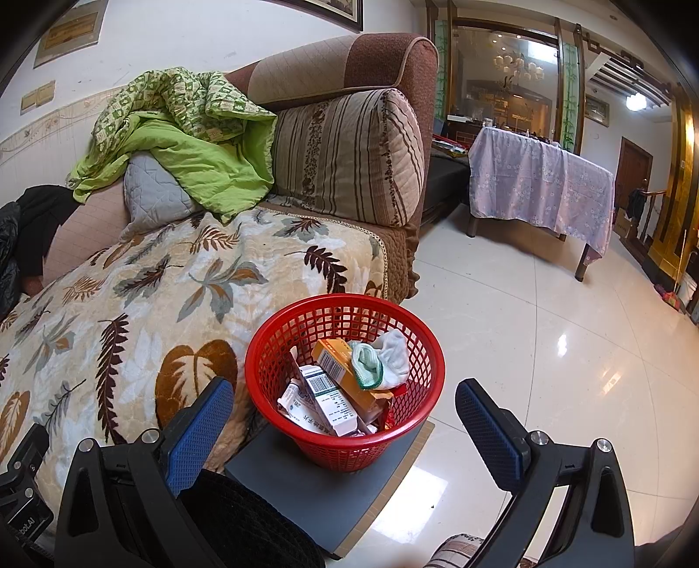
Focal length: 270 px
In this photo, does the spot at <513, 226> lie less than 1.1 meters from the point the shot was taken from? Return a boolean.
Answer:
False
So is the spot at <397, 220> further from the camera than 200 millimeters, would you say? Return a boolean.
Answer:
True
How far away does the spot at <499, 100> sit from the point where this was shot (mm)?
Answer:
About 2264 millimeters
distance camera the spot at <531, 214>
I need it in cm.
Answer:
About 131.6 centimeters
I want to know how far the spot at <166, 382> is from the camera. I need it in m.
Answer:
About 0.247 meters
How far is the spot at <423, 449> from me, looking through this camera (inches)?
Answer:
About 23.0 inches
